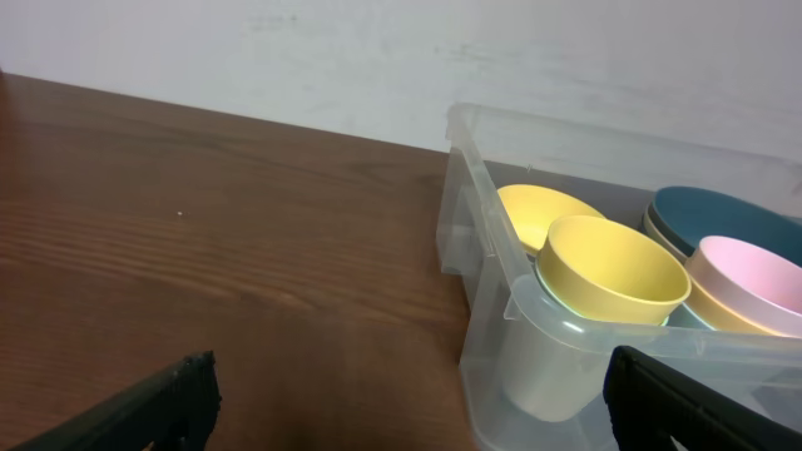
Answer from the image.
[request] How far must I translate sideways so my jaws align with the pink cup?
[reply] right: 24.0 cm
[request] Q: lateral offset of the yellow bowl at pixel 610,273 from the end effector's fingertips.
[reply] right: 12.3 cm
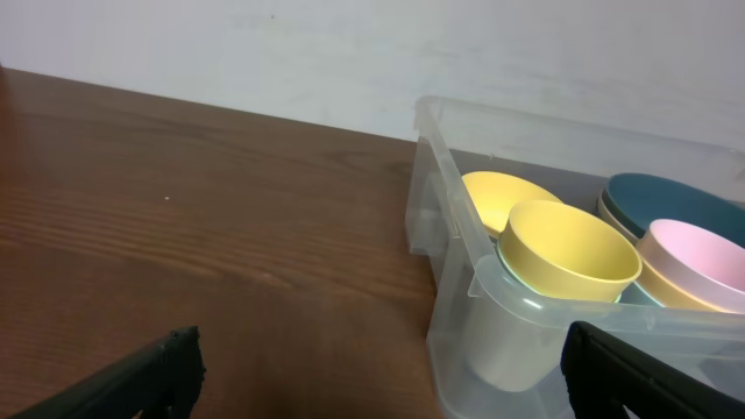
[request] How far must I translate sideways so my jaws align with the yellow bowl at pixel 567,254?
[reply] right: 12.2 cm
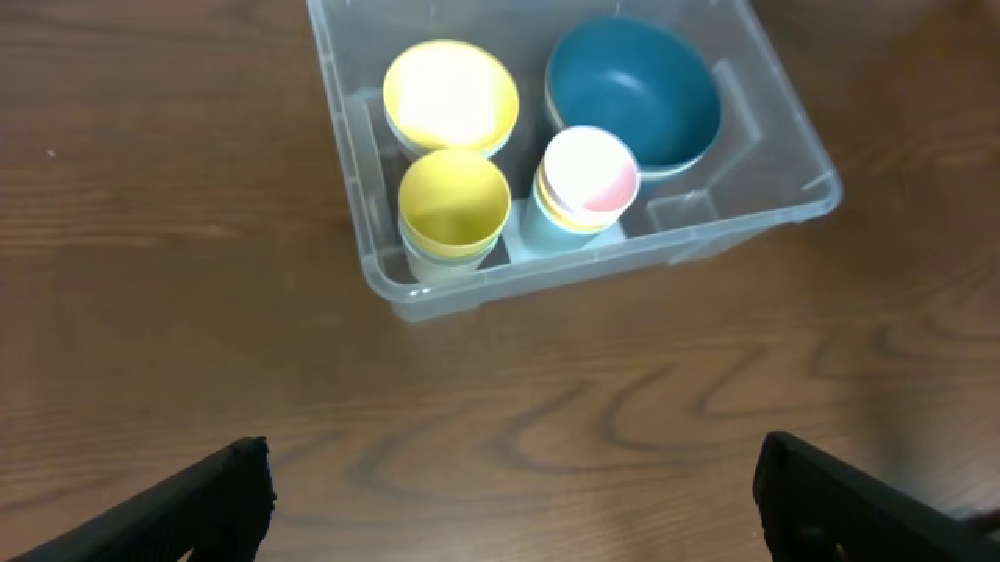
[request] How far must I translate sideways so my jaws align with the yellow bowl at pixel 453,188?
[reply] left: 3.6 cm
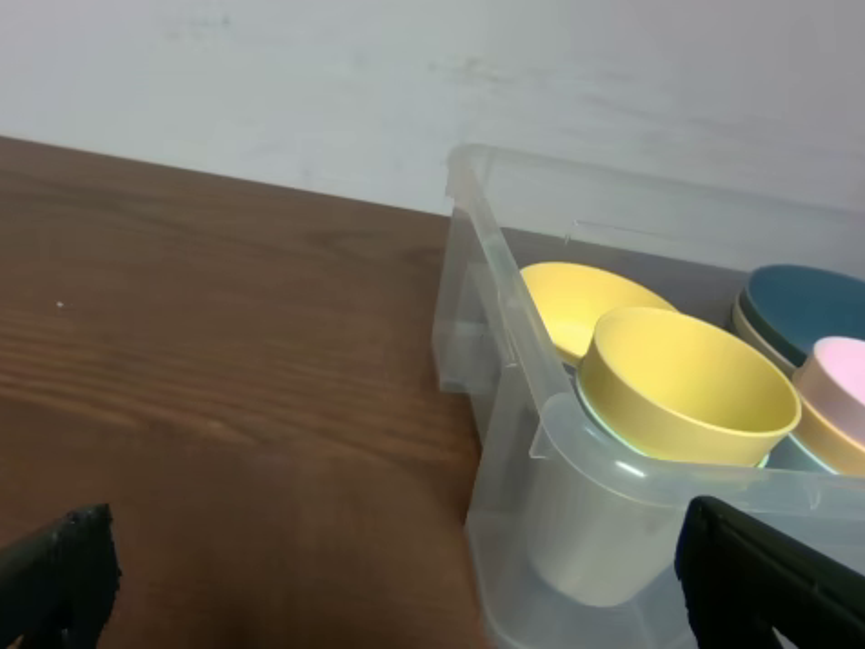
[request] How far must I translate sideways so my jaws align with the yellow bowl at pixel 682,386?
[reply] right: 12.1 cm
